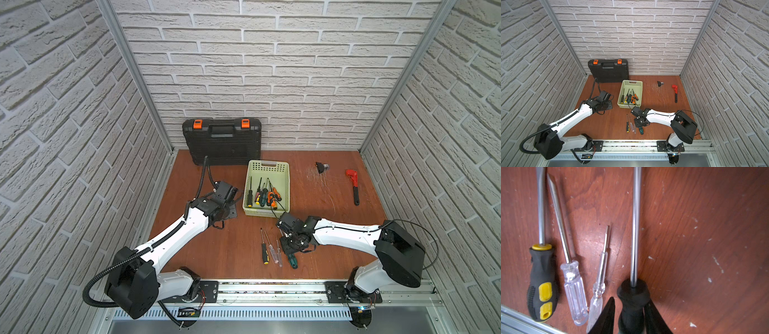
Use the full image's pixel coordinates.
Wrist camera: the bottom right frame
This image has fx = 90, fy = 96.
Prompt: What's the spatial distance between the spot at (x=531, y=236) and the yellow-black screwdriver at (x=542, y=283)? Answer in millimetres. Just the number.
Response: 46

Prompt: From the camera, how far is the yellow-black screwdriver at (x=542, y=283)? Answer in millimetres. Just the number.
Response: 95

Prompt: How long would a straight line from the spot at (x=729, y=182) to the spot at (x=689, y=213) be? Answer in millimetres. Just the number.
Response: 29

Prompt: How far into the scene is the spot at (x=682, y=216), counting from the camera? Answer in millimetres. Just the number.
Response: 73

